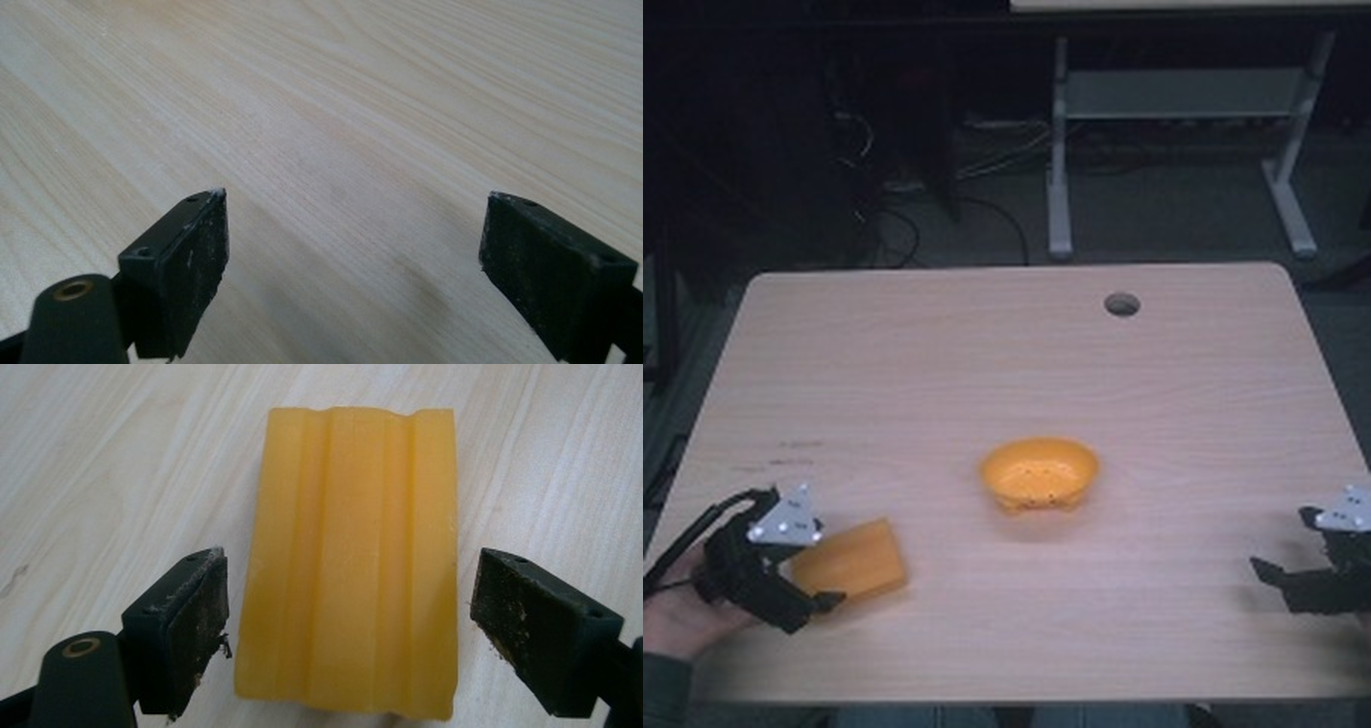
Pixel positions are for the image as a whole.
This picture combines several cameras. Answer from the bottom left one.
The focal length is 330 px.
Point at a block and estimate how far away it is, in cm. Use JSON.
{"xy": [352, 563], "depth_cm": 10.9}
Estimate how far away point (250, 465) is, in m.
0.157
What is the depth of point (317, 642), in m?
0.105
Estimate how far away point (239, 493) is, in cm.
15.4
